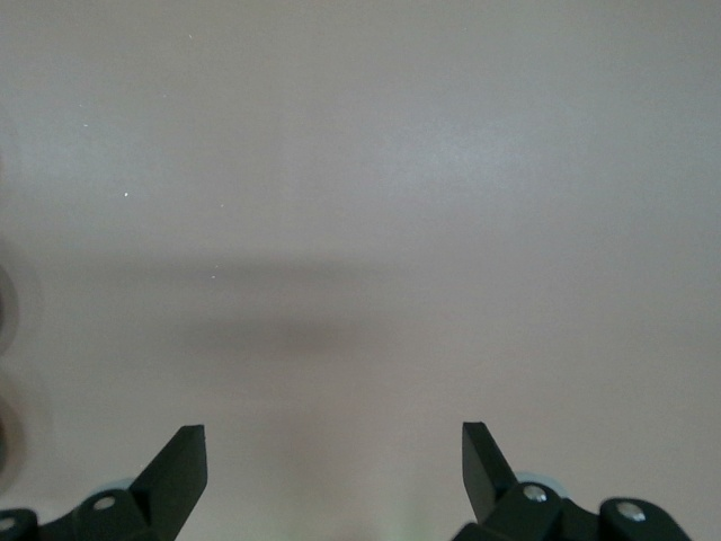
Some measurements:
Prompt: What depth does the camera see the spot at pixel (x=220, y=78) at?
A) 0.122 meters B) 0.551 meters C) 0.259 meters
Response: B

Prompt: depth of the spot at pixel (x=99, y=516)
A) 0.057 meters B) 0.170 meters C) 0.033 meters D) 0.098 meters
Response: D

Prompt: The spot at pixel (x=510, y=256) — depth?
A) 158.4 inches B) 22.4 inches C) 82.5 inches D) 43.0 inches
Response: B

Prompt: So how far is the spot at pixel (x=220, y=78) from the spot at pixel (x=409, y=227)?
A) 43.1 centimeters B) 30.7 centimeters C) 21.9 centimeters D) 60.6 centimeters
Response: B

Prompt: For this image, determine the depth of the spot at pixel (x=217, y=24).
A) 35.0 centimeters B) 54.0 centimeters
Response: B

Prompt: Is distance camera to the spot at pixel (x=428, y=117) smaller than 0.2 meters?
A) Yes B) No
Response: B

